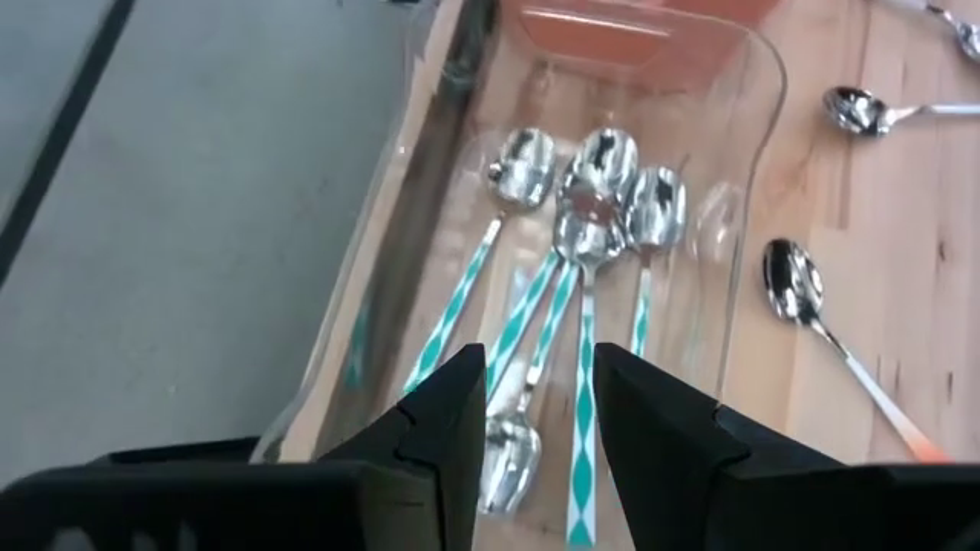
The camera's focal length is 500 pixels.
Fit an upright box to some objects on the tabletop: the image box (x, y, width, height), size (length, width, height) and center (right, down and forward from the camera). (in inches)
1. silver spoon: [559, 127, 80, 77], [1.7, 1.5, 1.1], [2.7, -2.5, 11.9] in

